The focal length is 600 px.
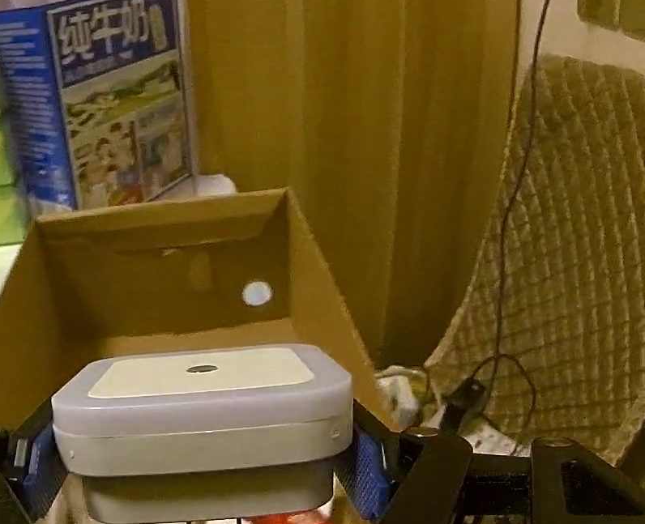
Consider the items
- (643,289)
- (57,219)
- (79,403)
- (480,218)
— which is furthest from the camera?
(480,218)

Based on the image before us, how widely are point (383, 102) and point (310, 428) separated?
79.3 centimetres

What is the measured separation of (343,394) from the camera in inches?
4.22

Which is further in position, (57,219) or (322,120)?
(322,120)

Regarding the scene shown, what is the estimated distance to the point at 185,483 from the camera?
0.346 ft

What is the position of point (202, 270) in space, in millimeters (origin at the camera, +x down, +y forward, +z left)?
(7, 495, 98)

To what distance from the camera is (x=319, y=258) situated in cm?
39.6

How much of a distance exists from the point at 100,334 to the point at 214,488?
43.9cm

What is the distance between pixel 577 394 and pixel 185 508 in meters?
0.699

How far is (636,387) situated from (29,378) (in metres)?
0.596

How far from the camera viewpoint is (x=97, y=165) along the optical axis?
647mm

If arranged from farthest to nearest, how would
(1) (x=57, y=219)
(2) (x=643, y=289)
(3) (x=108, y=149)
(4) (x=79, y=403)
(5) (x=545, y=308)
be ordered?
1. (5) (x=545, y=308)
2. (3) (x=108, y=149)
3. (2) (x=643, y=289)
4. (1) (x=57, y=219)
5. (4) (x=79, y=403)

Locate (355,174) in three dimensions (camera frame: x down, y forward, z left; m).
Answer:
(-0.128, 0.893, -0.050)

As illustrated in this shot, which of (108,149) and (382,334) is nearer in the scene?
(108,149)

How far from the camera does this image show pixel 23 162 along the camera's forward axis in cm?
62.5

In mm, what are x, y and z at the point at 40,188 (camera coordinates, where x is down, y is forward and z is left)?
(-85, 634, 317)

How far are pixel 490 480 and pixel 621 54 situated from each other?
0.734m

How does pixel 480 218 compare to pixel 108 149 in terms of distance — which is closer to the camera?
pixel 108 149

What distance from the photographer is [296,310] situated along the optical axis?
0.502 m

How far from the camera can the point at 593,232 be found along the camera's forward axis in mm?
684

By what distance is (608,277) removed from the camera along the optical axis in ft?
2.165

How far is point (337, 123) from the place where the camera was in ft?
2.767

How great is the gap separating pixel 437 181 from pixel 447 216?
0.226 ft
